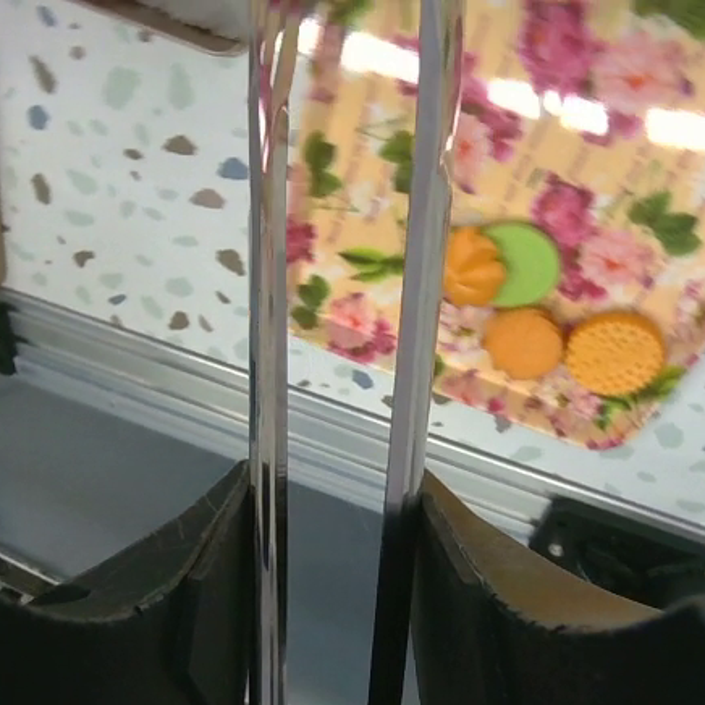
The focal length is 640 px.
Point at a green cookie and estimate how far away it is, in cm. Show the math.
Pixel: (531, 259)
Edges: (516, 221), (530, 302)
Span in the image = √((530 - 516)² + (302 - 221)²) = 82 px
Actual span ≈ 4.1 cm
Depth = focal length · actual span / span in the image = 640 · 4.1 / 82 = 32.0 cm
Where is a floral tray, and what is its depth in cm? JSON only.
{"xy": [660, 133], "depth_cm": 25.6}
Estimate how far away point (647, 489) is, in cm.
38.4
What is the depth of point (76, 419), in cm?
52.3
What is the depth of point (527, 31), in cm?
24.9
